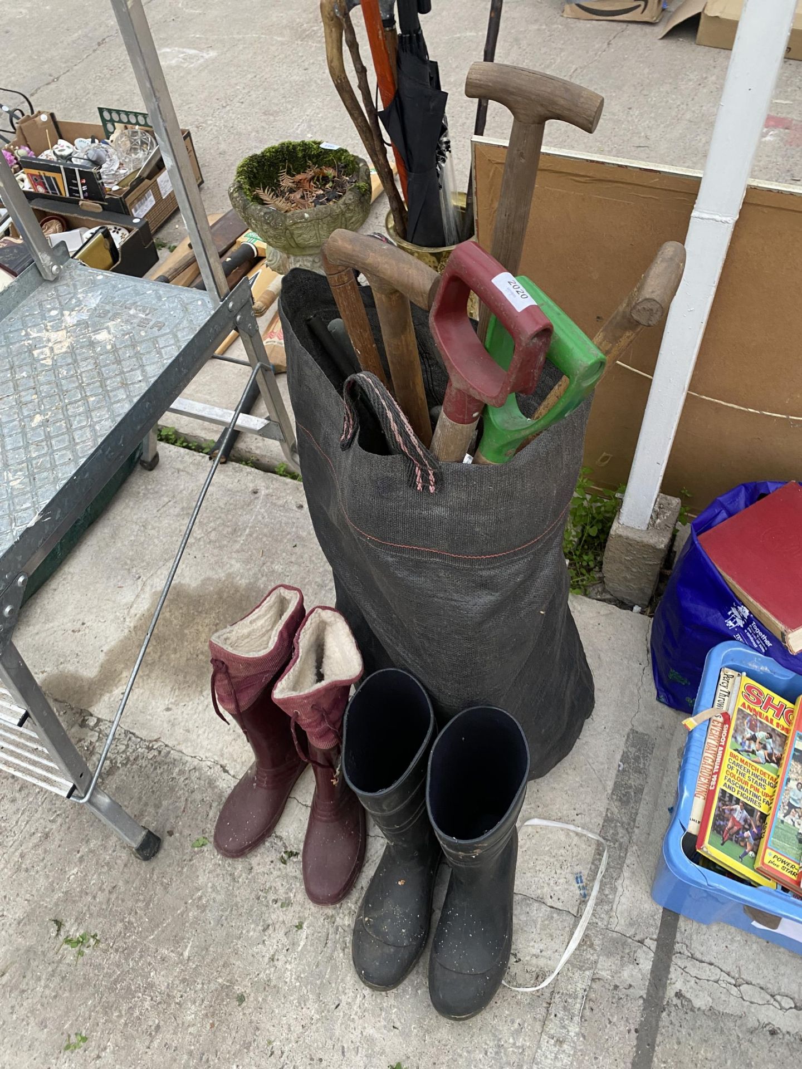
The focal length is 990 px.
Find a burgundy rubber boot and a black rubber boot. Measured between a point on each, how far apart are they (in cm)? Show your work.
Burgundy rubber boot: at (324, 737), depth ≈ 117.1 cm
Black rubber boot: at (400, 819), depth ≈ 110.0 cm
Difference in the image plane ≈ 11.8 cm
Depth difference = 117.1 - 110.0 = 7.1 cm
Total distance = √(difference in the image plane² + depth difference²) = √(11.8² + 7.1²) = 13.8 cm
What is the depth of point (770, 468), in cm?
139.5
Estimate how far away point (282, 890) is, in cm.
127.1
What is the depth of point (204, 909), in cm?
126.2
